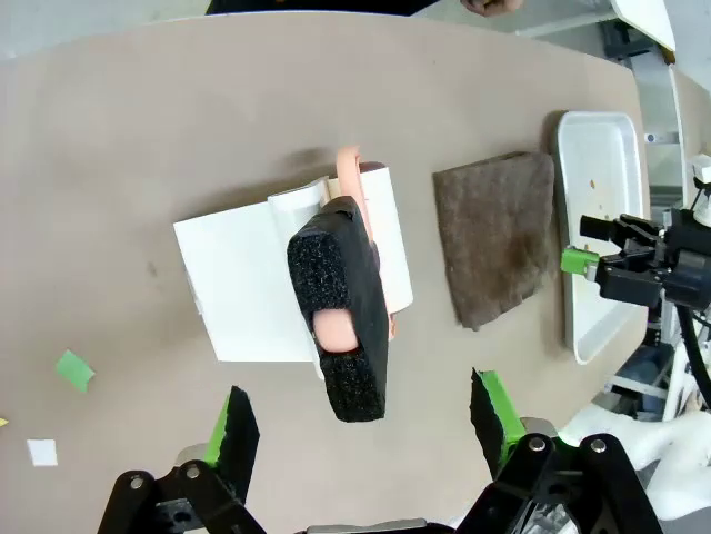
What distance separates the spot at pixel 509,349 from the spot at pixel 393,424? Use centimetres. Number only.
18.1

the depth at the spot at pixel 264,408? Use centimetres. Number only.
30.4

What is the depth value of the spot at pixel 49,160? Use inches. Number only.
7.5

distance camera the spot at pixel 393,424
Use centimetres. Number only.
38.1

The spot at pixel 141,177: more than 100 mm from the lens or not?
Yep.

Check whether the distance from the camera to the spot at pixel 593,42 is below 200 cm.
Nope.

